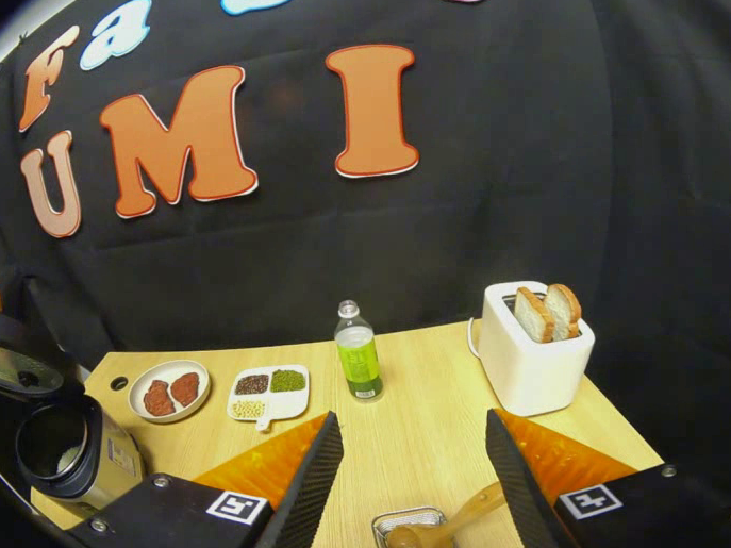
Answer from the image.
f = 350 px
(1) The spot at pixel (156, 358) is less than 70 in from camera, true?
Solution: Yes.
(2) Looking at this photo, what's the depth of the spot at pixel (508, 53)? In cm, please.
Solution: 54.8 cm.
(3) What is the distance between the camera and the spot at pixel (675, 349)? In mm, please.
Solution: 522 mm.
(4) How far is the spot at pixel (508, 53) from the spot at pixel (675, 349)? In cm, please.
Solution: 85.5 cm.
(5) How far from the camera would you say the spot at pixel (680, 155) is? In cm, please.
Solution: 44.7 cm.
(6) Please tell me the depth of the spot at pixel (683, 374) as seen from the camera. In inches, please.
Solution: 19.3 in.
